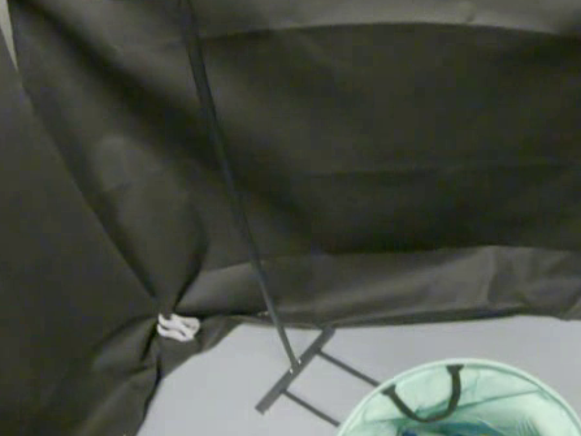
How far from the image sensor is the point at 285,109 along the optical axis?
62.2 centimetres

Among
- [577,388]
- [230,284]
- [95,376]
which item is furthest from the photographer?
[230,284]

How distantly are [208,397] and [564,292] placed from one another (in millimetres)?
688

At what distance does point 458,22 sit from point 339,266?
52.9cm

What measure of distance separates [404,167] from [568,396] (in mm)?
508

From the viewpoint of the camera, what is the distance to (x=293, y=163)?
676 mm

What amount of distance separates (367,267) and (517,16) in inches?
22.16

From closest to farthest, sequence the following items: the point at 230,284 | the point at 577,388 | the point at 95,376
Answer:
the point at 577,388 < the point at 95,376 < the point at 230,284

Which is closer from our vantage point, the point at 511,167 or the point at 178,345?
the point at 511,167

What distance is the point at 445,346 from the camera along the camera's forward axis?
25.93 inches

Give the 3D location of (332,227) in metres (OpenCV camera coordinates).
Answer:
(0.074, 0.018, 0.747)

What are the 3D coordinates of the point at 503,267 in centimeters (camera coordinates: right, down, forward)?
(39.4, 9.8, 69.3)

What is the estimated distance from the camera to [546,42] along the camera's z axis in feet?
1.532

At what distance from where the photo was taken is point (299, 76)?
587mm

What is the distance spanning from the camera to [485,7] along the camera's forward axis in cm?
46.3

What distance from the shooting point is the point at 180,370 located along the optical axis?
703mm

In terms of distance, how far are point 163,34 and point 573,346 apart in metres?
0.893

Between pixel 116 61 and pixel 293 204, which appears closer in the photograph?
pixel 116 61

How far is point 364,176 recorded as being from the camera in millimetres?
670

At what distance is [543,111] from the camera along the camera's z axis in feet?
1.745

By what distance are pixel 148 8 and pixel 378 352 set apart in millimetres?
736

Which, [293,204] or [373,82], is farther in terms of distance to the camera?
[293,204]

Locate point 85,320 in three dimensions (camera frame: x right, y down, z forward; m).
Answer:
(-0.367, 0.184, 0.644)
